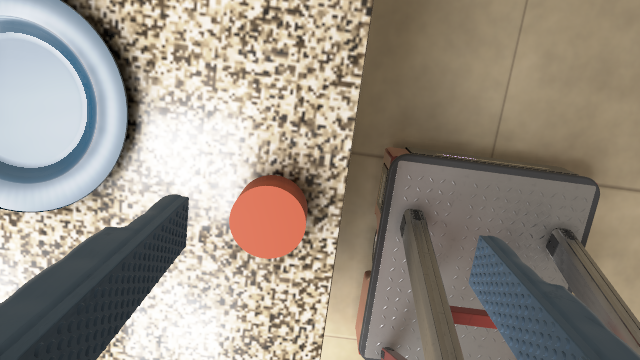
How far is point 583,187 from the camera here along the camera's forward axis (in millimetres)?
1147

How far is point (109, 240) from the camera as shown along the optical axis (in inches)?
5.76

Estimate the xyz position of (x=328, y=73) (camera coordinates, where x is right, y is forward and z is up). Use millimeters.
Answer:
(7, 367, 85)

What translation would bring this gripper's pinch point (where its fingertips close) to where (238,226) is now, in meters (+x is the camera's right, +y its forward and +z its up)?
(-0.069, 0.154, -0.009)

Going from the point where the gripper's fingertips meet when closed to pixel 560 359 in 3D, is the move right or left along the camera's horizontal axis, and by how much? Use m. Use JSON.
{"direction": "right", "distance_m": 0.063}

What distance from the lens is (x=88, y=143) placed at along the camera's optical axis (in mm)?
370

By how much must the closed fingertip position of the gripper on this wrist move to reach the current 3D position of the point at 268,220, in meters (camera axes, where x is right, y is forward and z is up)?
(-0.045, 0.152, -0.004)

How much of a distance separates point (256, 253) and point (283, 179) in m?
0.064

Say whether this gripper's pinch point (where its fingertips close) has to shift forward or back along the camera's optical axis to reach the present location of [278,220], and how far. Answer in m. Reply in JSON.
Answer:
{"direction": "forward", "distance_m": 0.152}

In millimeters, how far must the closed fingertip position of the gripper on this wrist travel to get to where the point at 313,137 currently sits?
184

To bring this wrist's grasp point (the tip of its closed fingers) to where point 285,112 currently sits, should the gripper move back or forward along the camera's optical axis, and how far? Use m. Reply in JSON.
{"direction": "forward", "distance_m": 0.168}

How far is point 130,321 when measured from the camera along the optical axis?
422mm

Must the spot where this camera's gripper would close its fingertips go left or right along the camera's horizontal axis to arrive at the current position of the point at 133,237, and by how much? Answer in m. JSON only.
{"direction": "left", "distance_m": 0.067}

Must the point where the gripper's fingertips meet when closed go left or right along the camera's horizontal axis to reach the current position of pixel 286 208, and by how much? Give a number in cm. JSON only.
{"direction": "left", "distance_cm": 3.1}

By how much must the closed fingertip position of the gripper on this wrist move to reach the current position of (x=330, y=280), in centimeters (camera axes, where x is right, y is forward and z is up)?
(0.4, 20.3, -6.2)

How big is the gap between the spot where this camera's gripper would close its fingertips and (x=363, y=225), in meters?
1.184

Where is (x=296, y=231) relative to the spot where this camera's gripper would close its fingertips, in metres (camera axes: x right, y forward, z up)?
(-0.023, 0.154, -0.013)

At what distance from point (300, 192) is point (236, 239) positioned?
0.065 m

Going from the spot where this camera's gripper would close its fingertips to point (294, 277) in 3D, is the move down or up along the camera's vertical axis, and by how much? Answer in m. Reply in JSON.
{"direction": "down", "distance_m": 0.060}

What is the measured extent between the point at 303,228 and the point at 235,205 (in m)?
0.056
